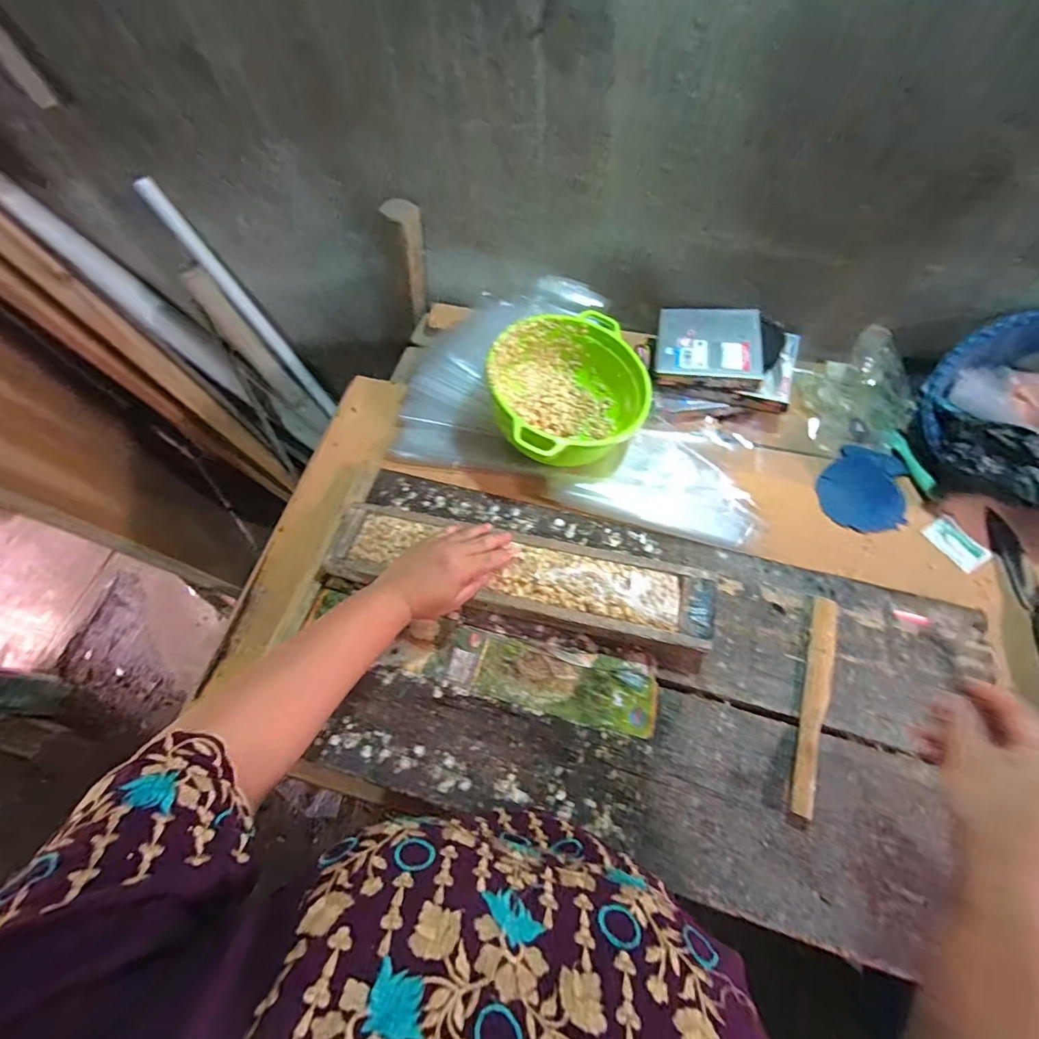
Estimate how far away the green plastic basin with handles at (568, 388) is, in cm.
63.0
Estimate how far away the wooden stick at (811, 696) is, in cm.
47.6
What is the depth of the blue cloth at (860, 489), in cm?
63.3
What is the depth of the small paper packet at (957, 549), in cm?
59.5
